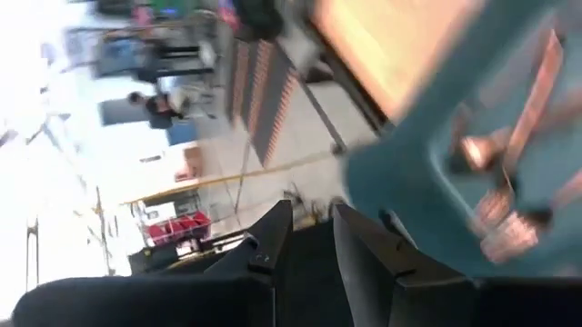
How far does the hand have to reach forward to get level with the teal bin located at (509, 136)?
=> roughly 6.7 in
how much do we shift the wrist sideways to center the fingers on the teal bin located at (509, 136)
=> right 7.5 in
